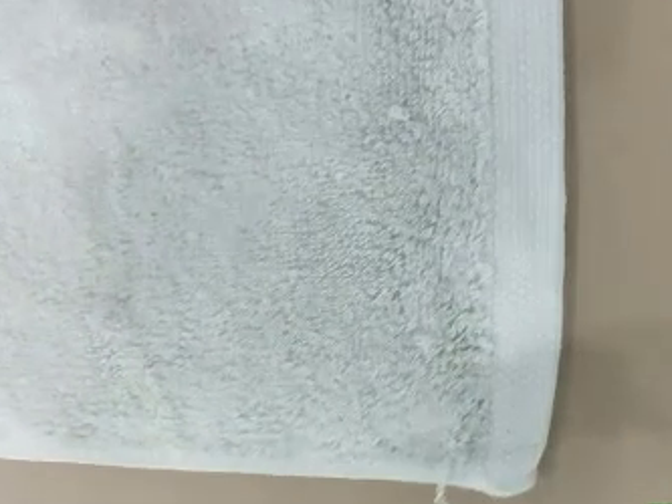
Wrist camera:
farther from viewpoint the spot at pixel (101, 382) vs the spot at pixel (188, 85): The spot at pixel (101, 382)
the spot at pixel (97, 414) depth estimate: 21.8 centimetres
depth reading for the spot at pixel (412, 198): 17.5 centimetres
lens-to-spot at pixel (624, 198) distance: 16.3 centimetres
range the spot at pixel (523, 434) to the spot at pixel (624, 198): 6.8 centimetres
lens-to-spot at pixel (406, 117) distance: 17.1 centimetres
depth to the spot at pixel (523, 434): 18.5 centimetres
